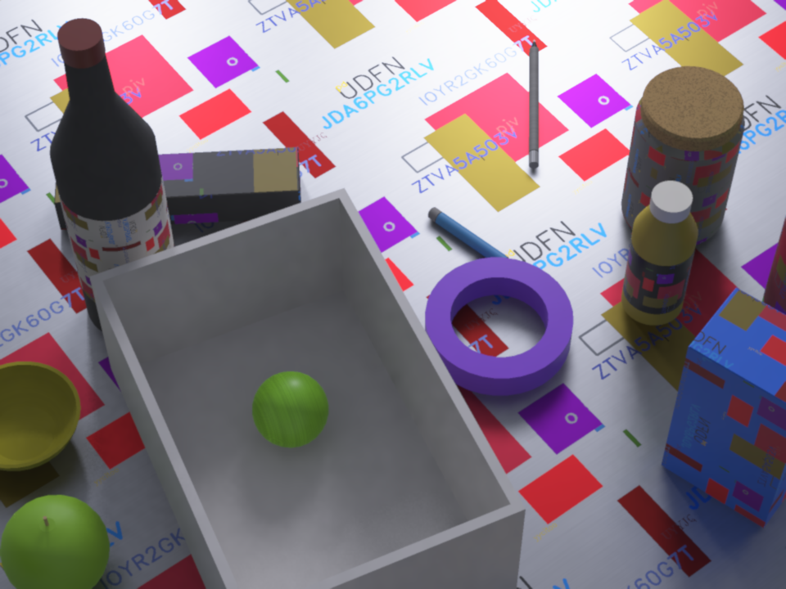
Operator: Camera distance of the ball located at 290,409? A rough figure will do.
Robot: Close to 4 ft.
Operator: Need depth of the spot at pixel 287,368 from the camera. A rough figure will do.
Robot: 5 ft, roughly.
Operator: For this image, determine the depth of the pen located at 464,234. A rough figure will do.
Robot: The pen located at 464,234 sits about 5 ft away.
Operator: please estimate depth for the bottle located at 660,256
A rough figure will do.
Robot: About 4 ft.
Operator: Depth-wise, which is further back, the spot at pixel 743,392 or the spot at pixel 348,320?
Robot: The spot at pixel 348,320 is more distant.
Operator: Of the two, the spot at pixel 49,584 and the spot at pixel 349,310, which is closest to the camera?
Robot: It's the spot at pixel 49,584.
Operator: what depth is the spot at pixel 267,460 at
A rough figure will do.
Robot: Approximately 4 ft.
